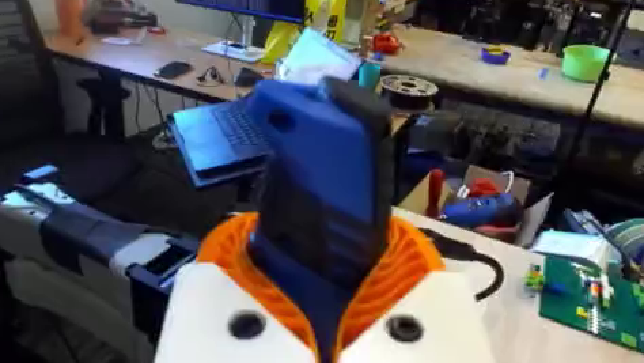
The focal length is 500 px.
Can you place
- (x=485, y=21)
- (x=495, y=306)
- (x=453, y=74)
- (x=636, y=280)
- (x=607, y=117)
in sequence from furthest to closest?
(x=485, y=21) > (x=453, y=74) > (x=607, y=117) > (x=636, y=280) > (x=495, y=306)

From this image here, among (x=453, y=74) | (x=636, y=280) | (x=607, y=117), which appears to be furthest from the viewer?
(x=453, y=74)

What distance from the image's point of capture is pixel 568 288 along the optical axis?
754 mm

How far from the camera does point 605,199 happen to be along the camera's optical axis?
83.69 inches

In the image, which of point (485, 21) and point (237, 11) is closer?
point (237, 11)

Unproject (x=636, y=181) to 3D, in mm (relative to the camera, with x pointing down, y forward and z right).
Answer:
(0, 2234, 1393)

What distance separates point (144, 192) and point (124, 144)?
61.5cm

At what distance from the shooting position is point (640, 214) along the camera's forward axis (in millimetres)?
2070

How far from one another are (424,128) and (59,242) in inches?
95.31

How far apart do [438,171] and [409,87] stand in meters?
0.738

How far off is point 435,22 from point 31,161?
12.059ft

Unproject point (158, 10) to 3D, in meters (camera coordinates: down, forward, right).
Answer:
(-0.954, 2.754, -0.912)

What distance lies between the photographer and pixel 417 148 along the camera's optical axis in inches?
107.92

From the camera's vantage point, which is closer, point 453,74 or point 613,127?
point 613,127

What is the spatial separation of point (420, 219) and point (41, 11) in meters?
2.056

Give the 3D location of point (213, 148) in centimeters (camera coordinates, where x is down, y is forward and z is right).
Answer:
(-7.0, 106.6, -23.3)

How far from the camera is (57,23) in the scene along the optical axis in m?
2.182

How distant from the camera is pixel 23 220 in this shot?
442 mm

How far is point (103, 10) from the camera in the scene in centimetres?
218.3

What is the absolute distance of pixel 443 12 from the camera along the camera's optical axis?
14.585 ft

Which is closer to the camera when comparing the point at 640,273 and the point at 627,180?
the point at 640,273

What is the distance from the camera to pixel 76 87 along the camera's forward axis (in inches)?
88.29

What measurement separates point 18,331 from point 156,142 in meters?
1.579
